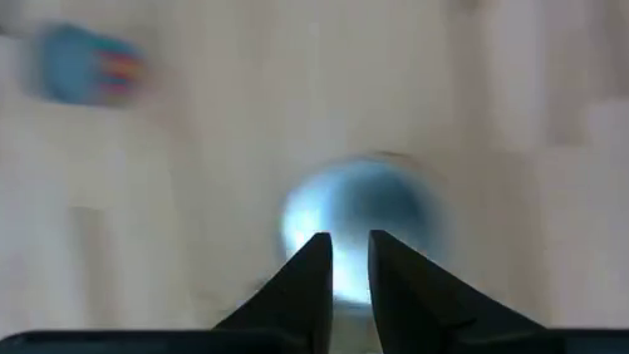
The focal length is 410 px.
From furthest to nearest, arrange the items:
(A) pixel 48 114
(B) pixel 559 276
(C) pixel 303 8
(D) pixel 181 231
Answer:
(A) pixel 48 114 → (D) pixel 181 231 → (C) pixel 303 8 → (B) pixel 559 276

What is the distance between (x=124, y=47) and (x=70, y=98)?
6.0 centimetres

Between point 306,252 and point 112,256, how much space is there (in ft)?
1.18

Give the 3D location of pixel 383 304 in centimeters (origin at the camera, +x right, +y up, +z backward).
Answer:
(1.5, -2.8, -8.8)

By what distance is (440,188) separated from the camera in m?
0.30

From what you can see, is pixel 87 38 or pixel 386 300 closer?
pixel 386 300

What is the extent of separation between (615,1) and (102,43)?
366 mm

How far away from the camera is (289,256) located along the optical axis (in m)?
0.34

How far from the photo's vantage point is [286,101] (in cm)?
32.8

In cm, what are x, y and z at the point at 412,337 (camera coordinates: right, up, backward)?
(1.7, -2.8, -7.1)

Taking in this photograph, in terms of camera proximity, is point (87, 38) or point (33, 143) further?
point (33, 143)

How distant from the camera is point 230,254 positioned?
35.3 cm

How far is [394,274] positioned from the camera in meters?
0.08

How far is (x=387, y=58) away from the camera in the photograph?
0.995 feet

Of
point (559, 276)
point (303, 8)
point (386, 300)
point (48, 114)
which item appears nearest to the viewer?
point (386, 300)

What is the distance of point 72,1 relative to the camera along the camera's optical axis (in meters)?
0.38

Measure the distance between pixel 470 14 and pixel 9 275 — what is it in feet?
1.67

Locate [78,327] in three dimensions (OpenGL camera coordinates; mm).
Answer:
(-240, -152, -406)

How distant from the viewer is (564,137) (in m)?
0.28

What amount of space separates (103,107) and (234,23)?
152 mm

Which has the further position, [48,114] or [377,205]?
[48,114]

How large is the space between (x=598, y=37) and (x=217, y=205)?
0.31 m

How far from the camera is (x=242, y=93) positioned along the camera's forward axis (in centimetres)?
33.9
